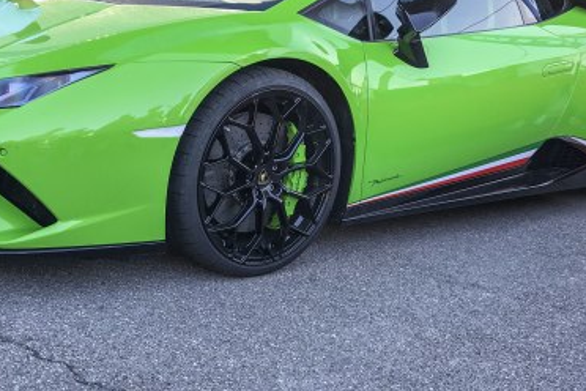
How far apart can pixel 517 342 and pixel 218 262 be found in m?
0.93

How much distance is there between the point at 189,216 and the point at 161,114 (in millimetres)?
333

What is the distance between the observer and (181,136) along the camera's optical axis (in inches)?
103

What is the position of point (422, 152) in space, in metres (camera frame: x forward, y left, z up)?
(3.32, -0.47, 0.16)

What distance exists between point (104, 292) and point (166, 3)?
41.2 inches

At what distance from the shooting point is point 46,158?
2.38 m

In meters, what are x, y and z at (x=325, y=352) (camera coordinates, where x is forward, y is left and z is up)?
(2.45, -0.09, -0.42)

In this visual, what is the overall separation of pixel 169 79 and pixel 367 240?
1.24m

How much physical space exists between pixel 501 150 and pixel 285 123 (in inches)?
44.8

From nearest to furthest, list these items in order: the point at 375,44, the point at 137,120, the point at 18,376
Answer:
the point at 18,376 < the point at 137,120 < the point at 375,44

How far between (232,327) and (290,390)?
381mm

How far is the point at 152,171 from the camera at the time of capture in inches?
101

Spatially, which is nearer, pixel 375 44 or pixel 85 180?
pixel 85 180

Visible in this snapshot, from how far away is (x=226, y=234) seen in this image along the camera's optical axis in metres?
2.88

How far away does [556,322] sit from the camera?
2865mm

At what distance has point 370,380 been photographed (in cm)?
232

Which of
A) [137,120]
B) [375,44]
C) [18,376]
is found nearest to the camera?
[18,376]

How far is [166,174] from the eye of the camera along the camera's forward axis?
8.53 feet

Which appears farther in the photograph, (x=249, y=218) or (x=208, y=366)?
(x=249, y=218)

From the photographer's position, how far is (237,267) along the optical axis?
287 centimetres

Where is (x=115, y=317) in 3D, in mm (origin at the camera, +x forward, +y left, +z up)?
(2518, 500, -344)

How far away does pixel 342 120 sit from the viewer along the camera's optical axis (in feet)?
10.0
